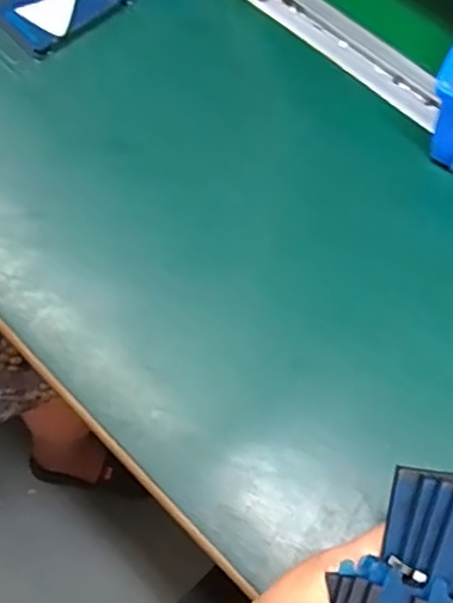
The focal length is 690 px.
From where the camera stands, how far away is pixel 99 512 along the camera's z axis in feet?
3.550

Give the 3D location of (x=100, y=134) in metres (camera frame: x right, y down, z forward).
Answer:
(-0.083, -0.111, 0.490)

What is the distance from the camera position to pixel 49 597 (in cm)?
106.5

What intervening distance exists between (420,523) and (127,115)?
345 mm

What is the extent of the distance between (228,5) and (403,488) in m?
0.410

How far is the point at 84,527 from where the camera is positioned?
42.68 inches

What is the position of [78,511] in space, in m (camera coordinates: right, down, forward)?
(-0.230, 0.335, 1.090)

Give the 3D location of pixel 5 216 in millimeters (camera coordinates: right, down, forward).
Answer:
(-141, -53, 469)

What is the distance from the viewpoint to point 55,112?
19.73 inches

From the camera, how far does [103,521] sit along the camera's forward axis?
108.2 centimetres

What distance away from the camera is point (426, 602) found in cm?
27.7

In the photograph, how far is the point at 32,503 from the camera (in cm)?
109.5

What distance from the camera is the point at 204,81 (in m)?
0.521

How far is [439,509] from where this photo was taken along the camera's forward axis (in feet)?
0.939

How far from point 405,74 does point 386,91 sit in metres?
0.026
